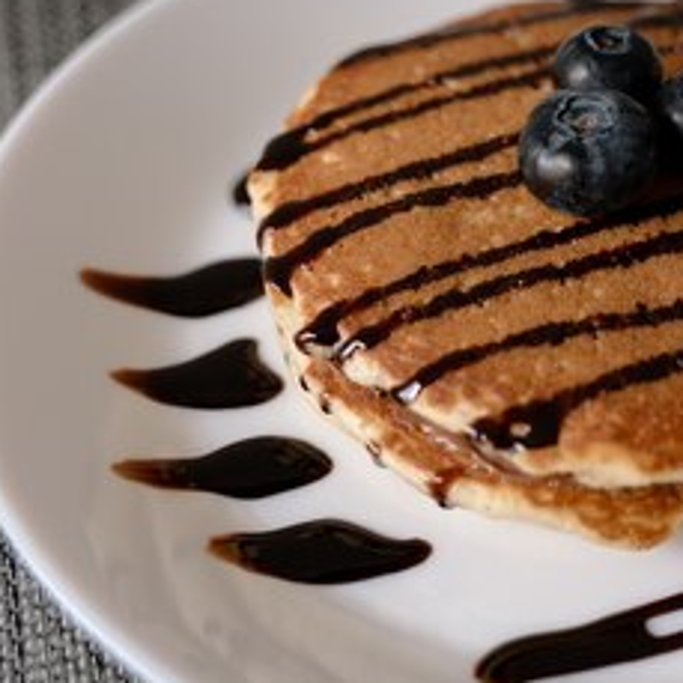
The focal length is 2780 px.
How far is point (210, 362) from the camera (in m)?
0.406
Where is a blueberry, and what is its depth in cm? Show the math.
Location: (589, 150)
Opposite edges: (523, 165), (654, 135)
Size in the image = sqrt((654 - 523)**2 + (165 - 135)**2) = 134 px
Physical size ~ 1.9 cm
Depth = focal length * physical size / size in the image = 2780 * 1.9 / 134 = 39.4 cm
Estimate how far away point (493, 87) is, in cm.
42.8
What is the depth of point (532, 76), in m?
0.430
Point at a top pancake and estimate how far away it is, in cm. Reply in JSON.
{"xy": [615, 290], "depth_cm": 38.9}
